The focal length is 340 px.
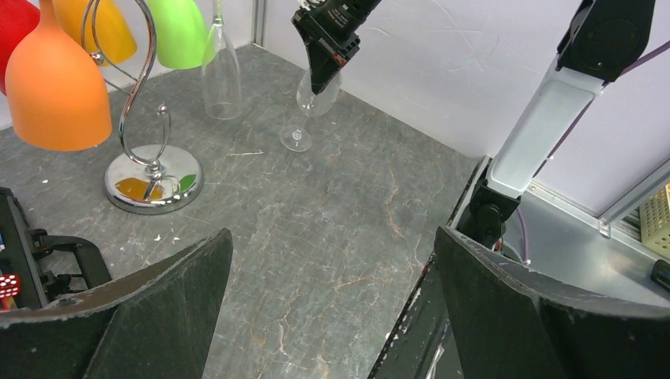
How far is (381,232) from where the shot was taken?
1.968 ft

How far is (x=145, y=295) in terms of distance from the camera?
0.259 ft

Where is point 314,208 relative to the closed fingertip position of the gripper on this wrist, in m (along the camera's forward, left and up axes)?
(0.454, 0.043, -0.012)

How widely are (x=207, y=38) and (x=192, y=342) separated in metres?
0.50

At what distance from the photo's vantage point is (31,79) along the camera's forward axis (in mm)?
302

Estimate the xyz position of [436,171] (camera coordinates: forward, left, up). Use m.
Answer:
(0.759, -0.214, 0.042)

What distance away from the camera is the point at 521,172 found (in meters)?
0.49

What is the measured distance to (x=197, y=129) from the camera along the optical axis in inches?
26.38

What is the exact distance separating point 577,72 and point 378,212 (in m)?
0.36

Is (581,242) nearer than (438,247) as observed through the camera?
No

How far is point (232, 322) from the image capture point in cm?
43.9

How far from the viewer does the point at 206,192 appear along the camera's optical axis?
1.876ft

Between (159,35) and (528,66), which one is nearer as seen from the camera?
(159,35)

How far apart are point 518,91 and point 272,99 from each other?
54.9 cm

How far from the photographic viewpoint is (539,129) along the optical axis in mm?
440

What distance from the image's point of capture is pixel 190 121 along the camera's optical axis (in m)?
0.68

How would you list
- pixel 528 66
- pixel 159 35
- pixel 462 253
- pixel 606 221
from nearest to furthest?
pixel 462 253 < pixel 159 35 < pixel 528 66 < pixel 606 221

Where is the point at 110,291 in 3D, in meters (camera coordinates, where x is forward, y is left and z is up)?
(0.079, 0.054, -0.023)

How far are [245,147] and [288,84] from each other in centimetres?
27.3

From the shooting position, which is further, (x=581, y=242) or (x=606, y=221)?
(x=606, y=221)

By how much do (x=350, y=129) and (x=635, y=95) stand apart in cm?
55.6

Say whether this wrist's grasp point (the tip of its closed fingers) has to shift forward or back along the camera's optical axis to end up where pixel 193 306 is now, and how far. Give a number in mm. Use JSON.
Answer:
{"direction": "back", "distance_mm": 44}

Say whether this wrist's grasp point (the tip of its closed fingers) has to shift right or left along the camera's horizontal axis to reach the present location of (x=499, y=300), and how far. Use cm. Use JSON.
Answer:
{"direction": "right", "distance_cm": 4.4}

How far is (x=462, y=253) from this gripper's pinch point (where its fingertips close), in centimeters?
5.5

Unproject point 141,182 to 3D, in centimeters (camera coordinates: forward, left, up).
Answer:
(52.8, 30.9, 1.2)

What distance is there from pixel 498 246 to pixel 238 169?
0.49 m

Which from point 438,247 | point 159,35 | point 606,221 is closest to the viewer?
point 438,247
